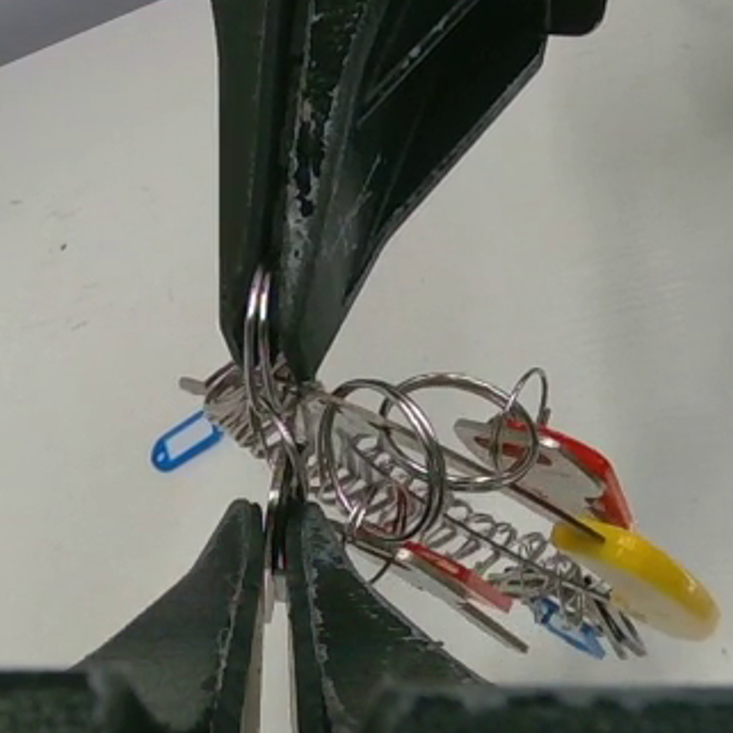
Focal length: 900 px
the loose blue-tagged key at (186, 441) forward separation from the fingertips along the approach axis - 22.1 centimeters
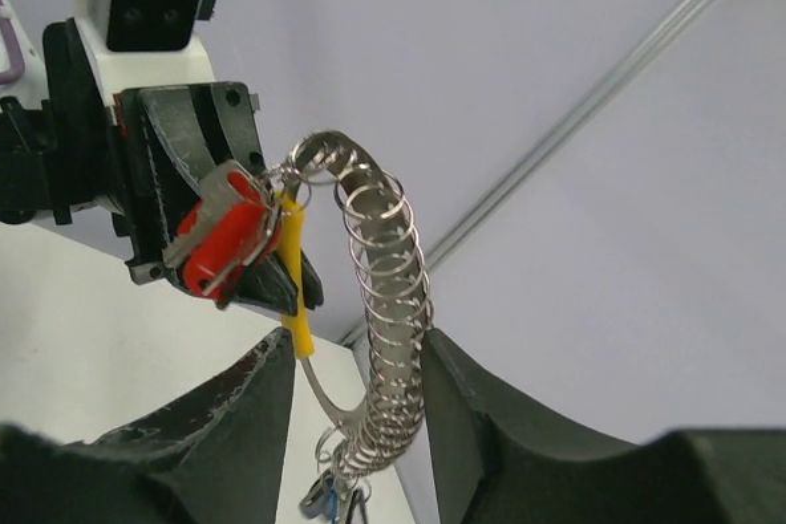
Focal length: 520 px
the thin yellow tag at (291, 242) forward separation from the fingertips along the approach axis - 6.8 centimeters
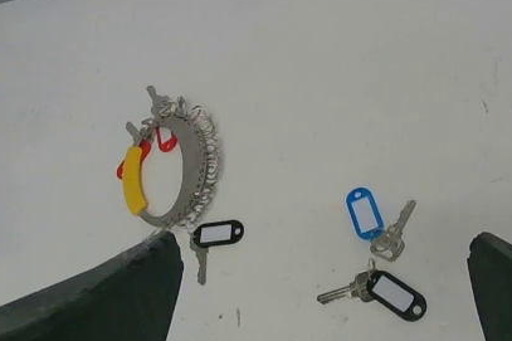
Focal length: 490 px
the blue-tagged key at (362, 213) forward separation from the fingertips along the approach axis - 15.3 centimeters
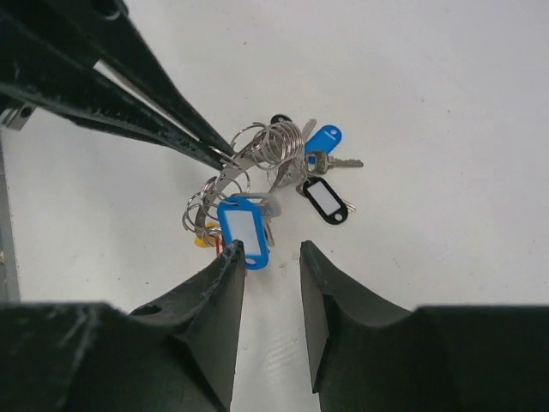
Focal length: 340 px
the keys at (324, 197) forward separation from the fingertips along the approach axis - 10.6 centimeters
